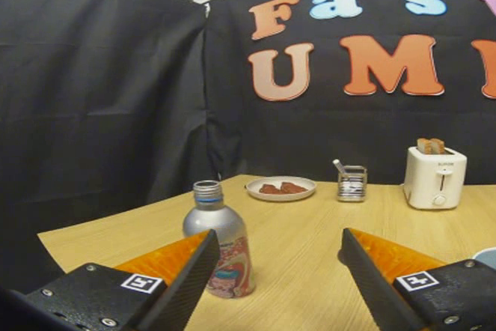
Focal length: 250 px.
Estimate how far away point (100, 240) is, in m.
0.391
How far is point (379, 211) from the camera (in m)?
0.542
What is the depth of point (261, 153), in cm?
127.4
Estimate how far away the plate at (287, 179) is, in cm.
80.1
